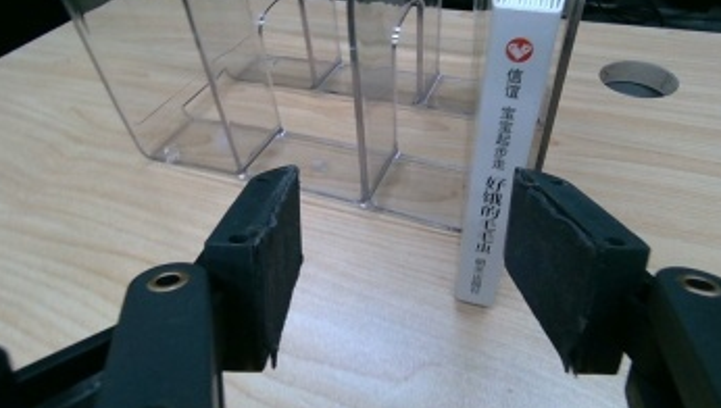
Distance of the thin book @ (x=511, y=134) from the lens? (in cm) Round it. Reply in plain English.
Seen from the camera, the thin book @ (x=511, y=134) lies at a depth of 13 centimeters.
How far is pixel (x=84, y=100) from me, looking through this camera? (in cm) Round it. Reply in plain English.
Pixel (x=84, y=100) lies at roughly 36 centimeters from the camera.
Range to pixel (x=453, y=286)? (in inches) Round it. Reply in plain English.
Pixel (x=453, y=286) lies at roughly 8 inches from the camera.
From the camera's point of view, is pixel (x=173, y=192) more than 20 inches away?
Nope
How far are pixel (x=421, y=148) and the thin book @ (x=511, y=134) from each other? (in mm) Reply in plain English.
Between pixel (x=421, y=148) and the thin book @ (x=511, y=134), the distance is 149 millimeters.
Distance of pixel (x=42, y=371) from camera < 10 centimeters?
Yep
